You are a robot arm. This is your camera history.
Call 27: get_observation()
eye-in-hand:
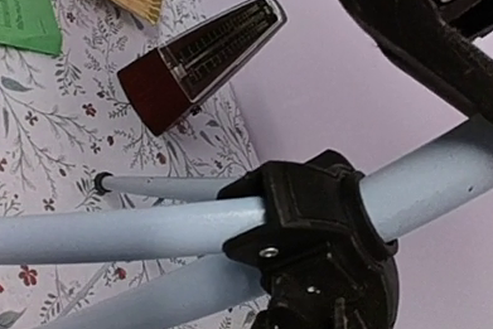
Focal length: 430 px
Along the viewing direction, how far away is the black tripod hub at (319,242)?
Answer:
Around 9.2 centimeters.
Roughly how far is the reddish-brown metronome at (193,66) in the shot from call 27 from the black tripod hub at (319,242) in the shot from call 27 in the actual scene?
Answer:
Best guess: 41.3 centimeters.
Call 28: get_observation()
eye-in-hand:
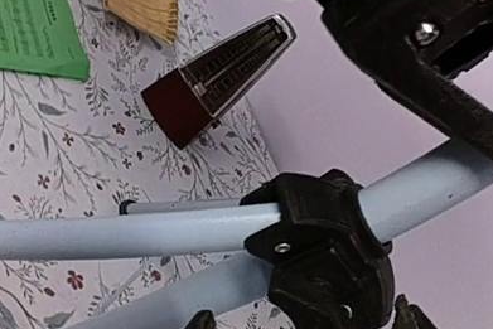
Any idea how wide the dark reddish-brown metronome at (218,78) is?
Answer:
Probably around 7.1 centimeters.
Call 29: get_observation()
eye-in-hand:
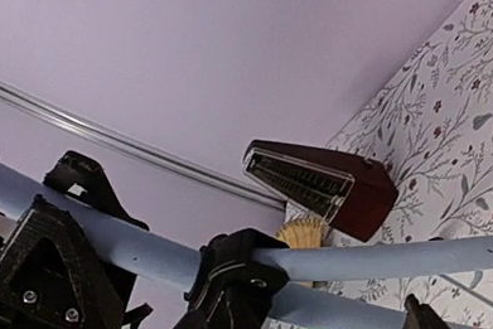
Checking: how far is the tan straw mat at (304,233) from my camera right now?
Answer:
Looks like 74.4 centimeters.
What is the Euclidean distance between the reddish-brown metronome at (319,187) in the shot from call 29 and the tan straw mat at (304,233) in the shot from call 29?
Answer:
Looks like 21.9 centimeters.
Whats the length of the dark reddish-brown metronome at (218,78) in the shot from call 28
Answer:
I'd guess 20.7 centimeters.
